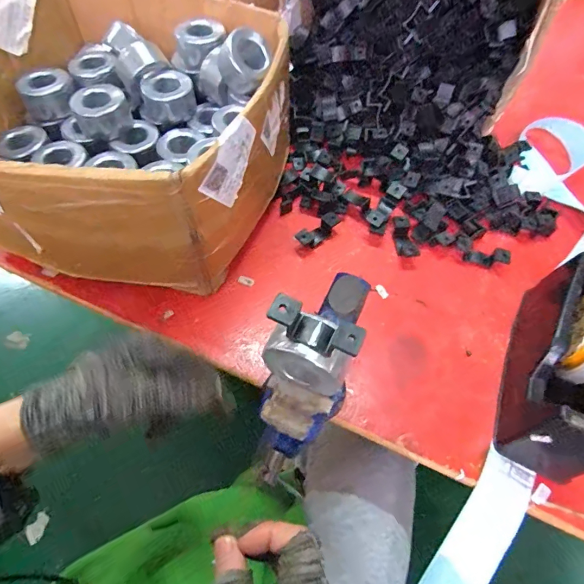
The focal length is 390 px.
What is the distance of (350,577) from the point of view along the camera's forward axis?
40.8 cm

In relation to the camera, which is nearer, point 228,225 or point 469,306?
point 228,225

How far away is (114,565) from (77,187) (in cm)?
39.2

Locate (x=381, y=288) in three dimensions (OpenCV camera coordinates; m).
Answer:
(0.107, -0.004, 0.468)

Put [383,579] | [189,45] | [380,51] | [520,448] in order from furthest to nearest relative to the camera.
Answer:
[380,51] > [189,45] > [383,579] > [520,448]

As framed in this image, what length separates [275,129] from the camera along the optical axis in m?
0.45

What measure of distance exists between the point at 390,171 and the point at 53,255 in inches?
17.08

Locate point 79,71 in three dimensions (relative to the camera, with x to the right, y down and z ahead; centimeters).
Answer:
(-27.5, -28.5, 50.5)

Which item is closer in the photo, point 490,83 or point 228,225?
point 228,225

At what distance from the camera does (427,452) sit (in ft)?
1.23

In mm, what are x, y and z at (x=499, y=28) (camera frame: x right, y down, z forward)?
(275, -350, 519)

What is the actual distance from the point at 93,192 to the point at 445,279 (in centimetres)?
39.6

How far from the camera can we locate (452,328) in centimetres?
44.7

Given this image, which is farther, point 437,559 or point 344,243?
point 344,243

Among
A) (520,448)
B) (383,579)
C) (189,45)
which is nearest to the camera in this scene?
(520,448)

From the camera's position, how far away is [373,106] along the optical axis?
0.55 metres

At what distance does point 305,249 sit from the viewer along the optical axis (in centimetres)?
49.9

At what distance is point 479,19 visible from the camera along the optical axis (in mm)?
529

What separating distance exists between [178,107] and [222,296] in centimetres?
26.0

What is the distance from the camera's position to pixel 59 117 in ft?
1.64

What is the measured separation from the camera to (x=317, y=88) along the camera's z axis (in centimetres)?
56.6

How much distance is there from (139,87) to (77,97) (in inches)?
2.97

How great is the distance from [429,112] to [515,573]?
1366mm
